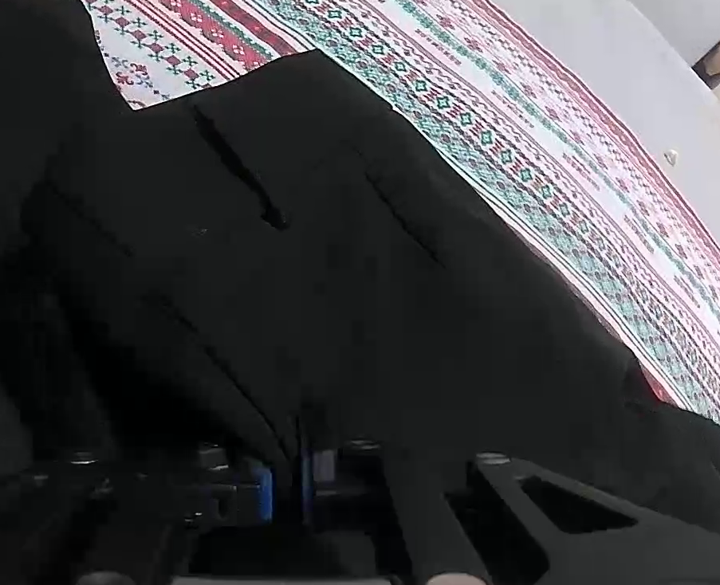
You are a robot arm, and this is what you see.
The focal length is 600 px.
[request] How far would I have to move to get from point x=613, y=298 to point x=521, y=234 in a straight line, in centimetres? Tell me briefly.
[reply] The straight-line distance between point x=613, y=298 and point x=521, y=234 is 7.6 centimetres.
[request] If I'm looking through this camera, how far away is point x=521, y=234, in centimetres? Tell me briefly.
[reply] In camera coordinates, point x=521, y=234 has a depth of 29.6 centimetres.
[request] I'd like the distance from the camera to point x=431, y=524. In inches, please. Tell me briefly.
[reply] Looking through the camera, point x=431, y=524 is about 3.0 inches away.
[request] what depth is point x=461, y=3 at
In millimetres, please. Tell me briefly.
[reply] Point x=461, y=3 has a depth from the camera of 426 millimetres.
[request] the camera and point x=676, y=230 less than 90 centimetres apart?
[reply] Yes.
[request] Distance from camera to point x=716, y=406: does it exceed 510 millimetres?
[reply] No.
